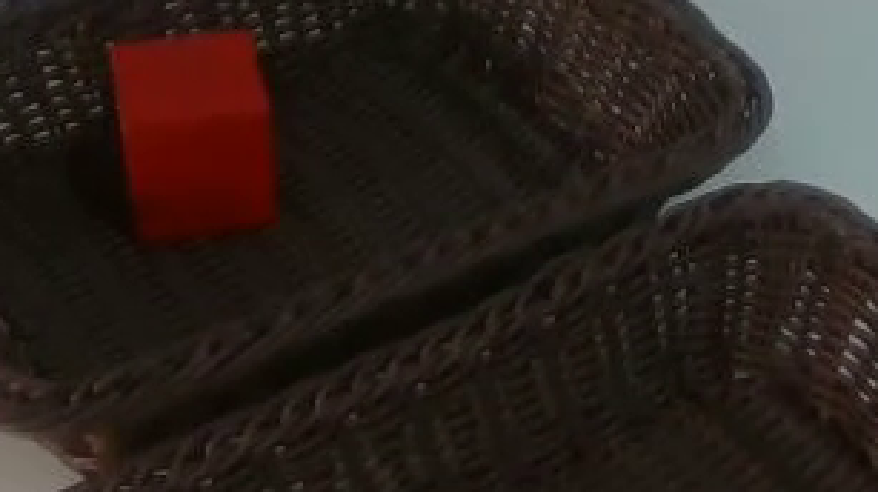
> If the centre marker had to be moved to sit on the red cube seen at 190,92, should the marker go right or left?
left
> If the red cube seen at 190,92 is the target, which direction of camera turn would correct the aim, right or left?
left
